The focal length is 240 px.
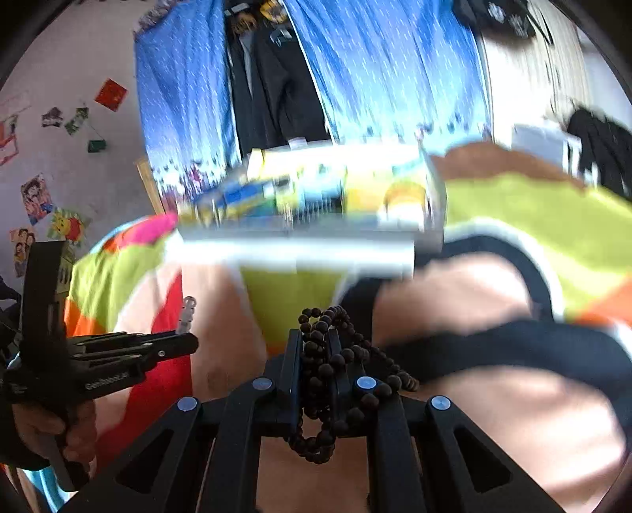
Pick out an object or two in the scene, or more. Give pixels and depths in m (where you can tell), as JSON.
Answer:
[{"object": "dark brown bead necklace", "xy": [328, 375]}, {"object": "pale bracelet", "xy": [188, 314]}, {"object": "blurred box", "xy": [316, 197], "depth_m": 0.253}]

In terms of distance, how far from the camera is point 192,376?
24.4 centimetres

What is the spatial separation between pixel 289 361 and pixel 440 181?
26.9 cm

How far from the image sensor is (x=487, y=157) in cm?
30.2

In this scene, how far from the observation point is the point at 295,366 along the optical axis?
8.9 cm

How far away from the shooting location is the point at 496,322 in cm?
16.1

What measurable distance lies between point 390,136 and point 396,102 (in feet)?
0.463

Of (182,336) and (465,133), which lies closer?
(182,336)

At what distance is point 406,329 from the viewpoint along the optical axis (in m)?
0.181

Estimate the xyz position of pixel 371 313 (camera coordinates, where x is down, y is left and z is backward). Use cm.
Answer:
(3.3, -4.9, -19.6)

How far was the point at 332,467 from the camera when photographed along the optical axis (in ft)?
0.503

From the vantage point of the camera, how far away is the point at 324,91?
0.711 m

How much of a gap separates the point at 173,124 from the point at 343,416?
4.484 ft

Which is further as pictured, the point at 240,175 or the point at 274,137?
the point at 274,137

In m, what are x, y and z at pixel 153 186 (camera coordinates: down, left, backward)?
(-0.629, 1.132, -1.382)

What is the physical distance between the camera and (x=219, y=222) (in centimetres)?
28.6

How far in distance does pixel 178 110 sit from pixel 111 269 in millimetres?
917

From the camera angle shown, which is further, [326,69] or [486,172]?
[326,69]
